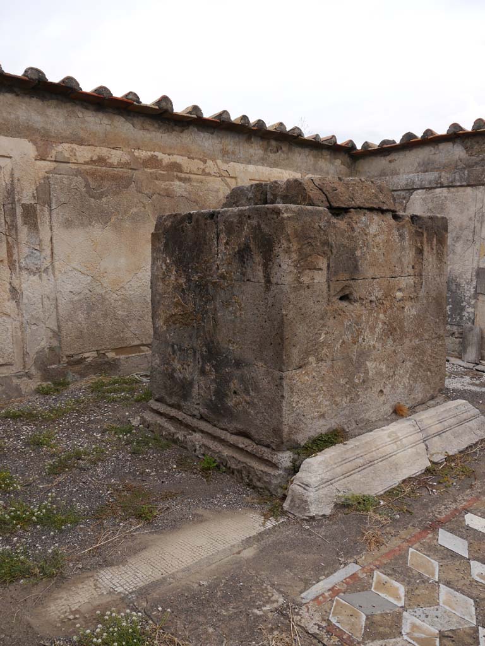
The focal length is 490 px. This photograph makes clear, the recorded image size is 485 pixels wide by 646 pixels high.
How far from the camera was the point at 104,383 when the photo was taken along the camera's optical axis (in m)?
5.35

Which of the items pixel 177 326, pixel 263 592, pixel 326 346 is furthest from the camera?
pixel 177 326

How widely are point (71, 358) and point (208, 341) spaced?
2.40 meters

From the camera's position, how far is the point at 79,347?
5414 mm

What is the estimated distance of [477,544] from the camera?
2.60 meters

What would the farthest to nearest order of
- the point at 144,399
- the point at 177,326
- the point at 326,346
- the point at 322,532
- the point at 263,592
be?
the point at 144,399 > the point at 177,326 > the point at 326,346 > the point at 322,532 > the point at 263,592

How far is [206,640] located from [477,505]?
188 cm

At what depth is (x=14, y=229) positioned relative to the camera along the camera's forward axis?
191 inches

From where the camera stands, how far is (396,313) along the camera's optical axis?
3.75 m

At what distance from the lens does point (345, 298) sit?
343cm

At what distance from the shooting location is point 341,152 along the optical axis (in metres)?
7.76

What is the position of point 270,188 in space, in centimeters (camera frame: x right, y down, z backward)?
(19, -91, -334)

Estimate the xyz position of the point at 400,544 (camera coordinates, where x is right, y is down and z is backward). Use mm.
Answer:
(829, 1161, -2594)

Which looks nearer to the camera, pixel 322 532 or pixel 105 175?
pixel 322 532

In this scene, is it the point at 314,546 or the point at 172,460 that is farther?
the point at 172,460

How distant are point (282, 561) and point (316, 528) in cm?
36

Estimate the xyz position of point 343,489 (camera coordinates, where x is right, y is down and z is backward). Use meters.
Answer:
(0.61, 1.00, -2.97)

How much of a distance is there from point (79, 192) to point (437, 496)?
14.5 feet

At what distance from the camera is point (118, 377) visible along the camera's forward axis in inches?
221

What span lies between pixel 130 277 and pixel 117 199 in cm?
89

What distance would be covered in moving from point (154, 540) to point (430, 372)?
8.57ft

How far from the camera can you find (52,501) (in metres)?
3.04

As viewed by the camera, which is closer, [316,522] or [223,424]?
[316,522]
